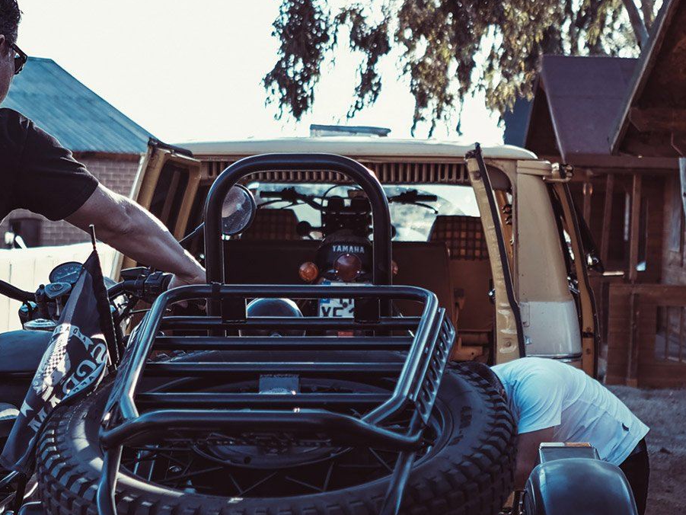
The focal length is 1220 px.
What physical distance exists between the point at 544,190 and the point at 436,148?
53cm

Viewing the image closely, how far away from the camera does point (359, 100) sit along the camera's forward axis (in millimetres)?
21392

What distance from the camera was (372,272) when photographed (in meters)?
3.10

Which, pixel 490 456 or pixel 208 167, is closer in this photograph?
pixel 490 456

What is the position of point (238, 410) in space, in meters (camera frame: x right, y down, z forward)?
(-0.18, 0.27, 2.13)

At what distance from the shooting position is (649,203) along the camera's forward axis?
863 inches

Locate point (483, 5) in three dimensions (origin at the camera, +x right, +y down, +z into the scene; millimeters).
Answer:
(1883, -3412, 16770)

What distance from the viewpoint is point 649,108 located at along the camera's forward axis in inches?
435

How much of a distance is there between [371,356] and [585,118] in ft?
52.4

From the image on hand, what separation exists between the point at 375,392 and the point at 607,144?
50.2ft

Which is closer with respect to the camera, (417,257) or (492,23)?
(417,257)

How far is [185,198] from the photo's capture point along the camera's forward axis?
594cm

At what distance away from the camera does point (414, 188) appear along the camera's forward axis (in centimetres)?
838

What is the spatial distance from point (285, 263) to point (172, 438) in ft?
15.7

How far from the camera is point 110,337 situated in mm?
3049

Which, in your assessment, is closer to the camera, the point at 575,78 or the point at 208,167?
the point at 208,167

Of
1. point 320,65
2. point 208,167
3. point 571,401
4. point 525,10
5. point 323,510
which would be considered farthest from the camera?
point 320,65

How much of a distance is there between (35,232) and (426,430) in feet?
99.2

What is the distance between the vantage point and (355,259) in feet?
18.6

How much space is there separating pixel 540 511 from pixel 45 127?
96.6 ft

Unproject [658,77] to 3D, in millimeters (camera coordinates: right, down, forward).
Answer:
(2680, -1543, 10764)

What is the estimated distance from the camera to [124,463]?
2.43 m

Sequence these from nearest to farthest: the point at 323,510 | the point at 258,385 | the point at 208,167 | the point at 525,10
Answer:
the point at 323,510 < the point at 258,385 < the point at 208,167 < the point at 525,10
